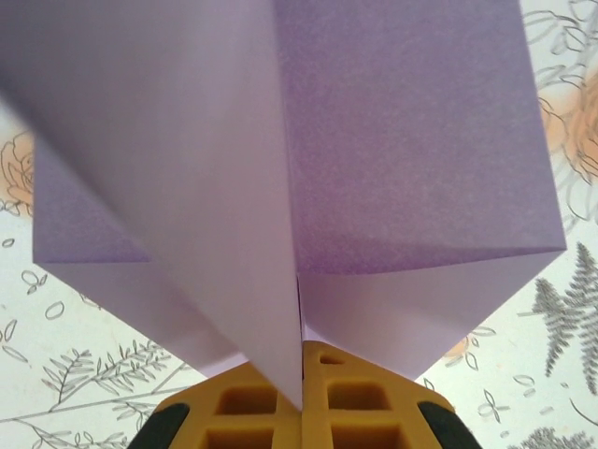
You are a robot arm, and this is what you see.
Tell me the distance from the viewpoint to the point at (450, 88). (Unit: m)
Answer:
0.091 m.
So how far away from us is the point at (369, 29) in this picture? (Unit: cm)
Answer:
9.3 cm.
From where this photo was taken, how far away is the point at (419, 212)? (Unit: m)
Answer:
0.088 m.
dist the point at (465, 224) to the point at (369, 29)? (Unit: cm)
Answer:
5.4 cm.
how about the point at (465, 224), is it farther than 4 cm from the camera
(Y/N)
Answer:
Y.
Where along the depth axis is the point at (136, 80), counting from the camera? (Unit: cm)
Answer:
8.8 cm.
